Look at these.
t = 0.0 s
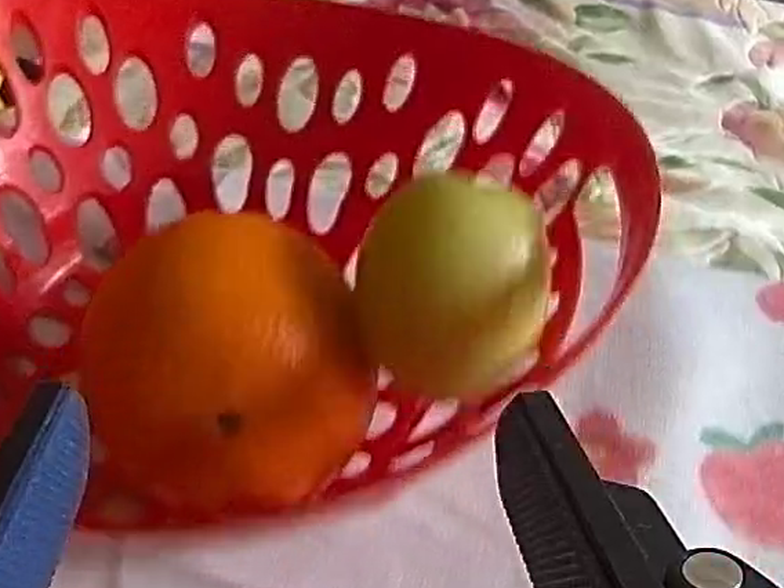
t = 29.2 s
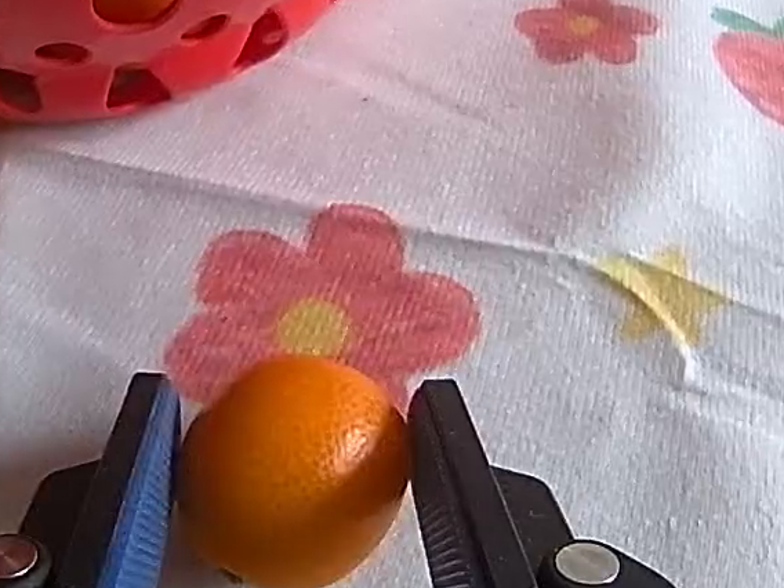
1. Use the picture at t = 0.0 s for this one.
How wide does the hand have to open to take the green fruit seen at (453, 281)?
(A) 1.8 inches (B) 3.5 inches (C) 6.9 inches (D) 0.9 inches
(A) 1.8 inches
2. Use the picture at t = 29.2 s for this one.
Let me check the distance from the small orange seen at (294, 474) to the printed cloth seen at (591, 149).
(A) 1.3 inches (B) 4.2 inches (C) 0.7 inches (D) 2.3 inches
(B) 4.2 inches
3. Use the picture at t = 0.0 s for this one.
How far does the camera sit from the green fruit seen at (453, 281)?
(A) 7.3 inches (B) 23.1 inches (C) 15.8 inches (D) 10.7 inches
(A) 7.3 inches
